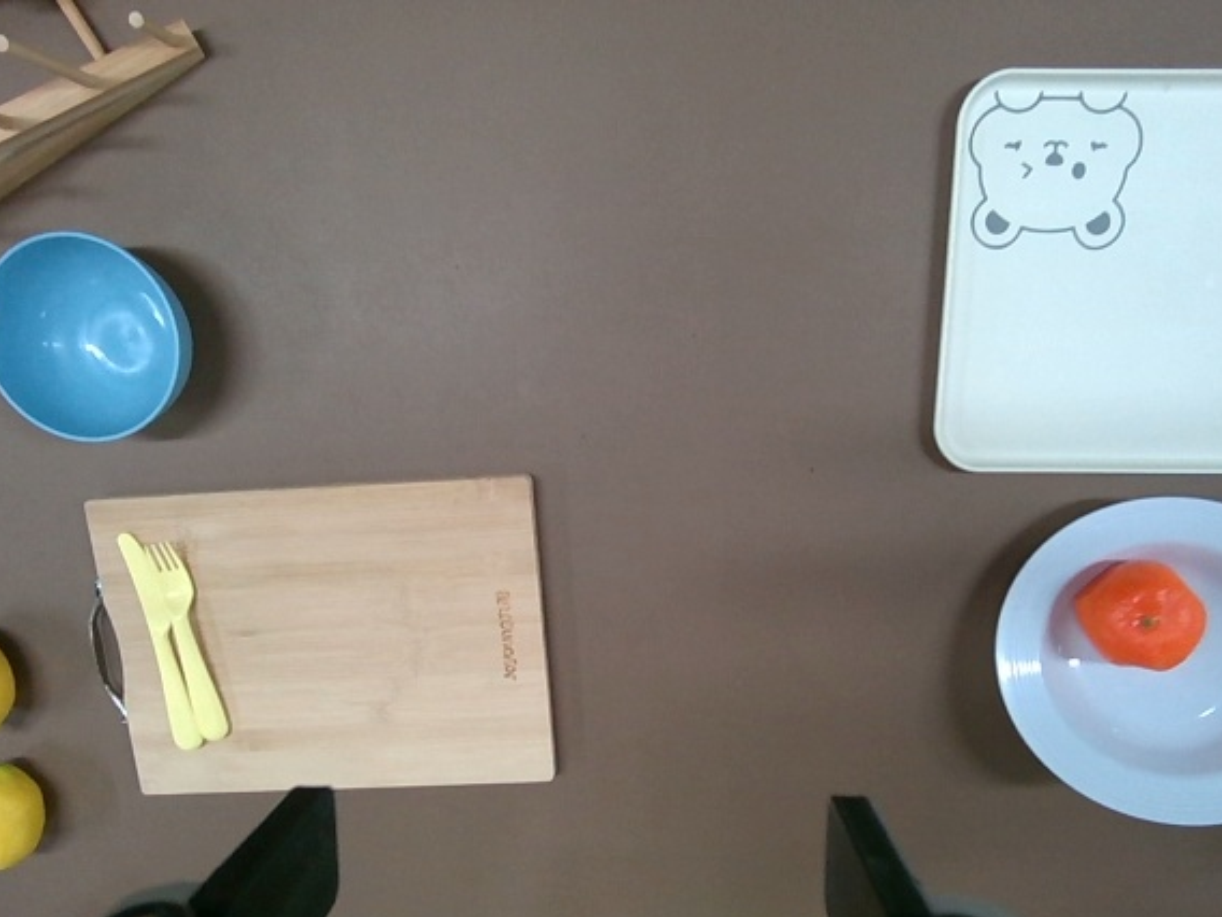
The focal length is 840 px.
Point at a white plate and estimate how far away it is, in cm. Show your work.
Pixel: (1203, 741)
Edges: (1156, 500), (1156, 821)
Size in pixels = 821 - 500 = 321 px
Actual size ≈ 25.0 cm
Distance from the camera = focal length × actual size / size in pixels = 840 × 25.0 / 321 = 65.4 cm
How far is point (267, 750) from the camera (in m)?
0.648
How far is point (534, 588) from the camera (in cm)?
61.5
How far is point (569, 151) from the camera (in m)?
0.564
